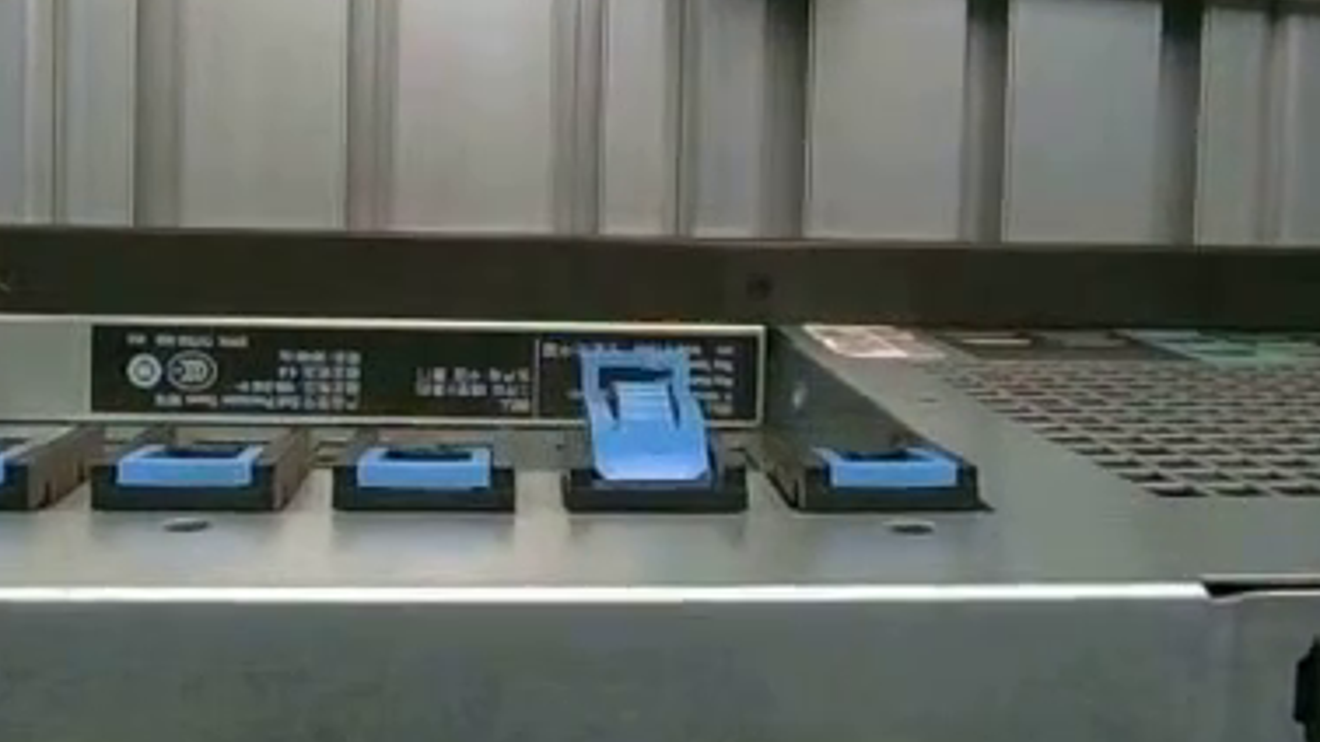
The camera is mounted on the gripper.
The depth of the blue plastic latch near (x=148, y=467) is 12 cm.
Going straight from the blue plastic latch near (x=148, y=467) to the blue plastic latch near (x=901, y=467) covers 6 cm.
